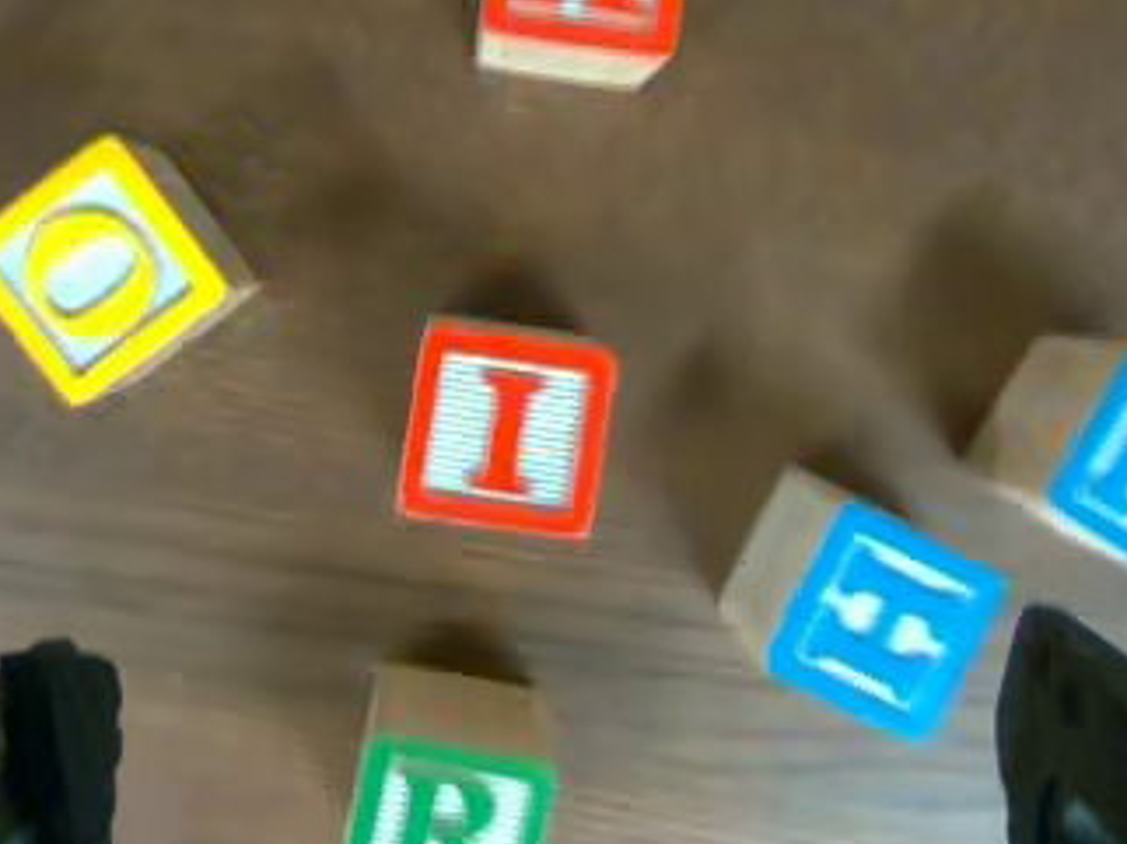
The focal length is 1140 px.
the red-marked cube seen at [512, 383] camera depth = 17cm
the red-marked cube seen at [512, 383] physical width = 3cm
